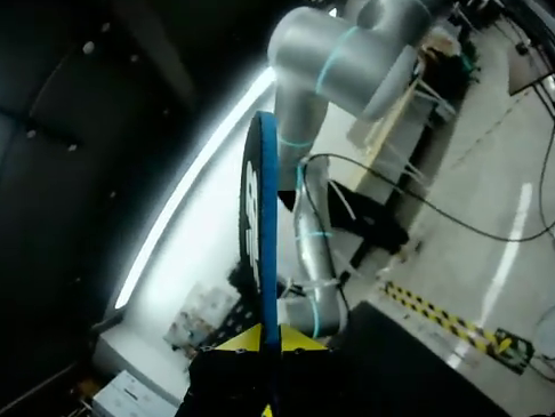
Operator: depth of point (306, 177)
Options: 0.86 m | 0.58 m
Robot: 0.58 m
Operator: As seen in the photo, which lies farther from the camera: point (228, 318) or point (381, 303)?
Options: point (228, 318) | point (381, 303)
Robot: point (228, 318)
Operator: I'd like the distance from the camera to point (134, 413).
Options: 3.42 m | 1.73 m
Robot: 1.73 m
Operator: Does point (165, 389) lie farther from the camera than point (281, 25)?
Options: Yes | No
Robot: Yes
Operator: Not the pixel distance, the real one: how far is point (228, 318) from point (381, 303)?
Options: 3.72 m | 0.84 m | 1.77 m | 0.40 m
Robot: 1.77 m
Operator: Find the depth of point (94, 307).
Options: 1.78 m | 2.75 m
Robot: 2.75 m
